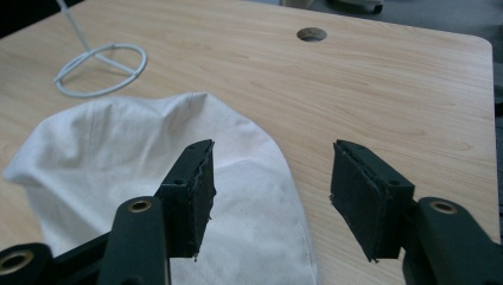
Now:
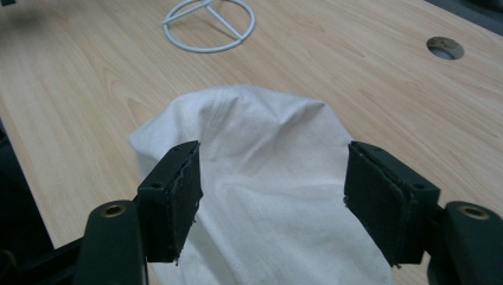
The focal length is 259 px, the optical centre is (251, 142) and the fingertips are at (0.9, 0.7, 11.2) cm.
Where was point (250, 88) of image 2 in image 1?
[130, 97]
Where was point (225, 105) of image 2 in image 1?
[100, 113]
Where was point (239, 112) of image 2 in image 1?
[117, 117]
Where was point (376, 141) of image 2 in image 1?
[274, 117]
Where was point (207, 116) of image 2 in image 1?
[82, 128]
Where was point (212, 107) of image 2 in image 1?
[86, 117]
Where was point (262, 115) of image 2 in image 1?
[142, 114]
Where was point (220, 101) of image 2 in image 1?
[92, 110]
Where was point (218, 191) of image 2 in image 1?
[116, 198]
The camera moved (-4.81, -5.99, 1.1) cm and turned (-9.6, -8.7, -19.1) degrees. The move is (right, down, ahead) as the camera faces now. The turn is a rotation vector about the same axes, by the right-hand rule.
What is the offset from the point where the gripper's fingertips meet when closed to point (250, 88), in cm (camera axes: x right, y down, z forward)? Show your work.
Match in image 1: (130, 97)
Lens distortion: small
Corrected for the turn = (130, 97) rotated by (9.6, 8.7, 19.1) degrees = (197, 23)
Shift in y = 23 - 88 = -65 px
Pixels from centre = 23 - 142 = -119 px
Depth = (focal length * move down - pixels from centre * move ahead) / shift = (259 * (-5.99) - (-119) * 1.1) / (-65) = (-1551.41 - (-130.9)) / (-65) = -1420.51 / (-65) = 21.9 cm
Right of the camera = (x - centre x) * depth / focal length = (250 - 251) * 21.9 / 259 = -0.1 cm
Down from the camera = (y - centre y) * depth / focal length = (88 - 142) * 21.9 / 259 = -4.6 cm
Offset = (right, down, depth) - fingertips = (-0.1, -4.6, 21.9) - (0.9, 0.7, 11.2) = (-1.0, -5.3, 10.7) cm
Is that point where the fingertips would close? no
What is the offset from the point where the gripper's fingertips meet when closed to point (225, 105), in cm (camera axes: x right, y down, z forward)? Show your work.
Match in image 1: (100, 113)
Lens distortion: small
Corrected for the turn = (100, 113) rotated by (9.6, 8.7, 19.1) degrees = (166, 31)
Shift in y = 31 - 105 = -74 px
Pixels from centre = 31 - 142 = -111 px
Depth = (focal length * move down - pixels from centre * move ahead) / shift = (259 * (-5.99) - (-111) * 1.1) / (-74) = (-1551.41 - (-122.1)) / (-74) = -1429.31 / (-74) = 19.3 cm
Right of the camera = (x - centre x) * depth / focal length = (225 - 251) * 19.3 / 259 = -1.9 cm
Down from the camera = (y - centre y) * depth / focal length = (105 - 142) * 19.3 / 259 = -2.8 cm
Offset = (right, down, depth) - fingertips = (-1.9, -2.8, 19.3) - (0.9, 0.7, 11.2) = (-2.8, -3.5, 8.1) cm
Is that point where the fingertips would close? no
